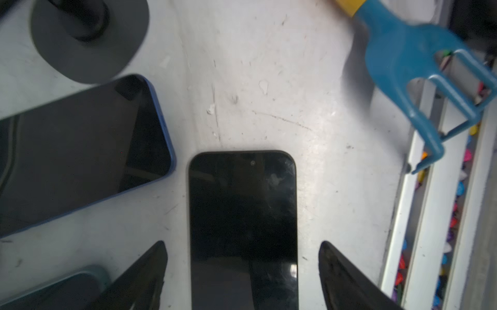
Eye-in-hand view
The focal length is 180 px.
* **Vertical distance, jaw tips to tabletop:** 3.1 cm
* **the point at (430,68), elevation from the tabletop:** 1.7 cm
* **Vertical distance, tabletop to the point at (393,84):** 2.2 cm
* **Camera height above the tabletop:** 12.6 cm
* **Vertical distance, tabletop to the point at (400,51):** 1.9 cm
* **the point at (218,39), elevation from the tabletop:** 0.0 cm
